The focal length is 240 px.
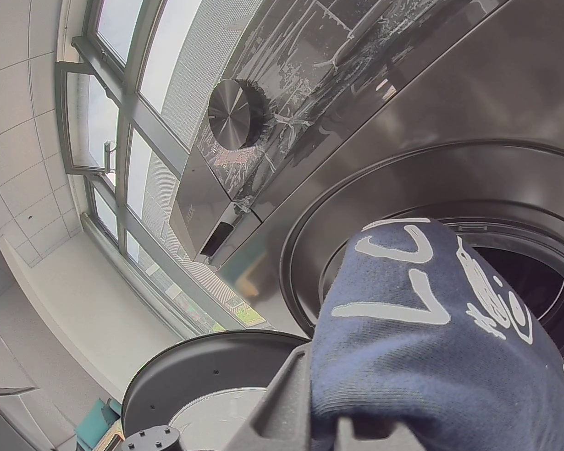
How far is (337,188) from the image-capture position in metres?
0.189

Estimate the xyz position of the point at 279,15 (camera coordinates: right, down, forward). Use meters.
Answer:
(-0.006, -0.145, 0.132)

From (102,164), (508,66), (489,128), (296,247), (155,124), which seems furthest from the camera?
(102,164)

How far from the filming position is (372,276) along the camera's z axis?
80 millimetres

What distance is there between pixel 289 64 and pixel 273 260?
0.705ft

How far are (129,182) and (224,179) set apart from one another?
7.919ft

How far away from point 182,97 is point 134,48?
50.3 centimetres

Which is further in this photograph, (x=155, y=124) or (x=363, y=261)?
(x=155, y=124)

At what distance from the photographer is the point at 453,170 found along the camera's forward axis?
134 mm

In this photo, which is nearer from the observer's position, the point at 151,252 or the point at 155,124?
the point at 155,124

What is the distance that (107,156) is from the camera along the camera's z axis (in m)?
1.916

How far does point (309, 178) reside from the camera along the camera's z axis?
19.5 centimetres

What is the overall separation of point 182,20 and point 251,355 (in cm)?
147.6

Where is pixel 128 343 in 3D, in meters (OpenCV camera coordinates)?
(-2.193, 1.626, 2.891)

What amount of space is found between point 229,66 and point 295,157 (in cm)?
9.7

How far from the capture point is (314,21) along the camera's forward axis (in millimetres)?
120

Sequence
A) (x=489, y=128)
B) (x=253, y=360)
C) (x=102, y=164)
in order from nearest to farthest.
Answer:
1. (x=489, y=128)
2. (x=253, y=360)
3. (x=102, y=164)

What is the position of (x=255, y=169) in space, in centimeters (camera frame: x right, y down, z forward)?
(-2.4, -5.0, 21.1)

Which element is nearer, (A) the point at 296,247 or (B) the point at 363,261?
(B) the point at 363,261

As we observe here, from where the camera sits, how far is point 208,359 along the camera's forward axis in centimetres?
30.8

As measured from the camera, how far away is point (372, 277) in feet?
0.261

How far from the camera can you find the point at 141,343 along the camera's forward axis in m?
2.985

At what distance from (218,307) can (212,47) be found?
2.394m
